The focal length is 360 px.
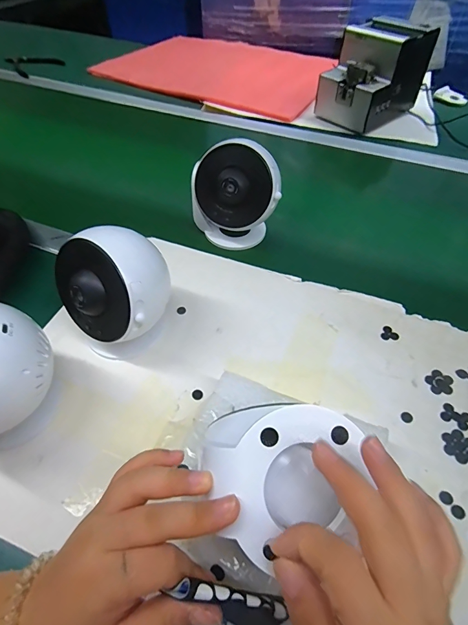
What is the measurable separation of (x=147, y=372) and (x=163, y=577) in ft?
0.689

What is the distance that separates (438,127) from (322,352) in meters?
0.602

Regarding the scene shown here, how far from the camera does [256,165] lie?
0.421 m

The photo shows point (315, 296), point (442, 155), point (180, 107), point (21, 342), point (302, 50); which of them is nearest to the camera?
point (21, 342)

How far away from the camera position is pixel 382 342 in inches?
15.38

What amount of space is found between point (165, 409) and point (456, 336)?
0.316 m

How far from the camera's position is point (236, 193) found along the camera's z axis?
0.438 m

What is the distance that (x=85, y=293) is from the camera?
12.48 inches

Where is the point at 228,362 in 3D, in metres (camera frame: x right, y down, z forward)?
(-0.006, 0.052, 0.370)

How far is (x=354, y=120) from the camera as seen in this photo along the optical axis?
68.9cm

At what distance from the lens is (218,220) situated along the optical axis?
1.501ft

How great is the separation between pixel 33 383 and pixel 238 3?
1125mm

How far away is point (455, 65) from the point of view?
2.921ft

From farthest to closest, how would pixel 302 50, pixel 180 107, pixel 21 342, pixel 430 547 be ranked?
1. pixel 302 50
2. pixel 180 107
3. pixel 21 342
4. pixel 430 547

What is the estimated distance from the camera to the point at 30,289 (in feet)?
1.382

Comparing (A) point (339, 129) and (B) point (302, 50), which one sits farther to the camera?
(B) point (302, 50)

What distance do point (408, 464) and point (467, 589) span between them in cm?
8.7

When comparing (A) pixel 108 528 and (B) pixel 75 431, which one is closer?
(A) pixel 108 528

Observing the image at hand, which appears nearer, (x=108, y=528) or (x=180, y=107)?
(x=108, y=528)

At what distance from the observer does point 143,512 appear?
182 millimetres

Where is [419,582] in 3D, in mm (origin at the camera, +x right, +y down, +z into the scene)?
(79, 114, 152)

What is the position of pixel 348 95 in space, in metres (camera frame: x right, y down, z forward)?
(0.214, -0.406, 0.673)

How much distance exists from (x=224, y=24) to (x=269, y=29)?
13.6 cm
